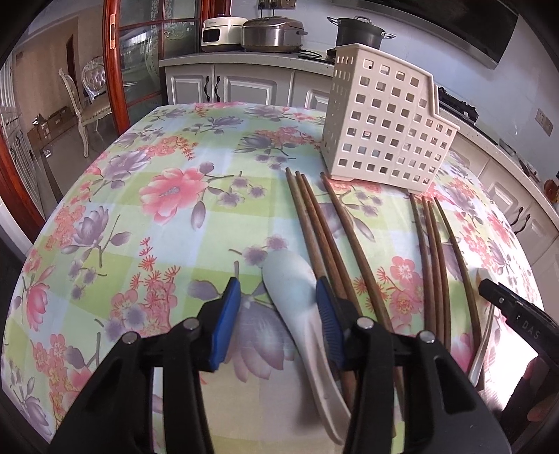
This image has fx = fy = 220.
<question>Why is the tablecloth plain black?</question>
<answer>It isn't, it has a colourful floral print</answer>
<question>How far away does the white perforated utensil basket at column 384, row 129 sit from the point where this was shot? Report lengths in cm. Leave out the unit.</question>
<answer>17.9</answer>
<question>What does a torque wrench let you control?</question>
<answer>It lets you tighten a fastener to a set torque.</answer>
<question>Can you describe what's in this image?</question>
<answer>A gripper with blue-tipped black fingers reaches over a floral-covered table with a white spoon, brown chopsticks and a white perforated basket, in a kitchen.</answer>
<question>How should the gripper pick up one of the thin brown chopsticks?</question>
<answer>Pinch lightly across its middle</answer>
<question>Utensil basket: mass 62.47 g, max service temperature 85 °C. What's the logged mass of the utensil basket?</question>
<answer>62.47 g</answer>
